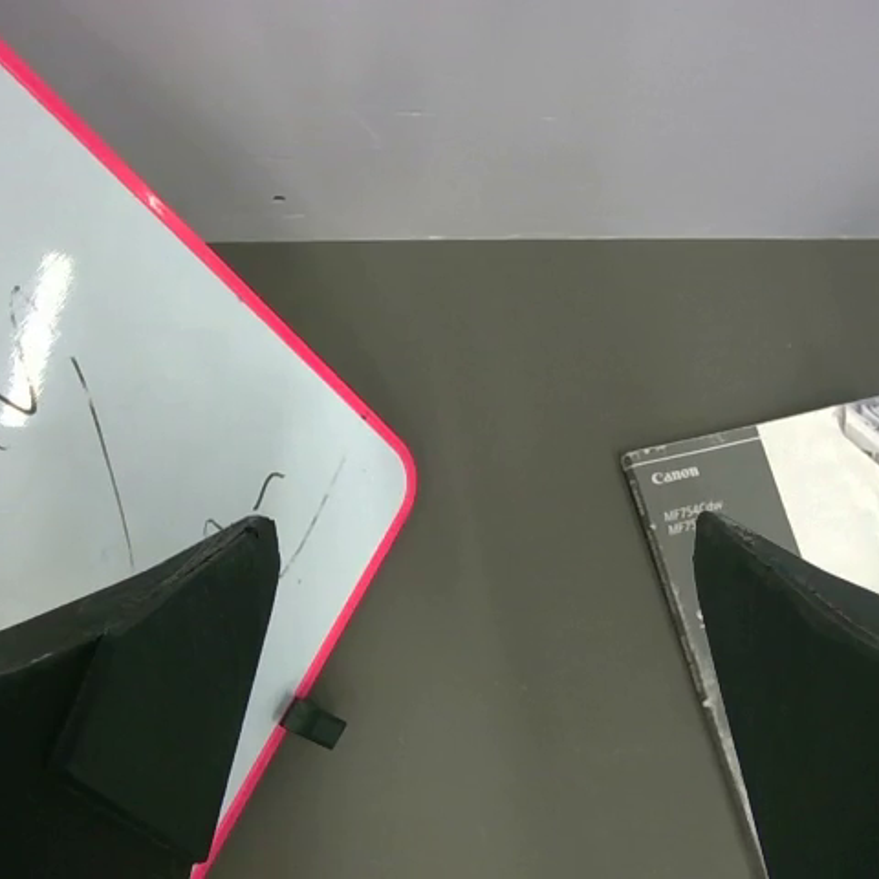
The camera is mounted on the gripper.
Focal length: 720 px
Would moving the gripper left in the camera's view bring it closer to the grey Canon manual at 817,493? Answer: no
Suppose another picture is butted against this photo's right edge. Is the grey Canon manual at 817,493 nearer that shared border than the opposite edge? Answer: yes
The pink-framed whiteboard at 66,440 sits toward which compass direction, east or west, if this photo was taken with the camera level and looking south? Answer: east
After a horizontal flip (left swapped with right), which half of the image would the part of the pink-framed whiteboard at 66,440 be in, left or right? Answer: right
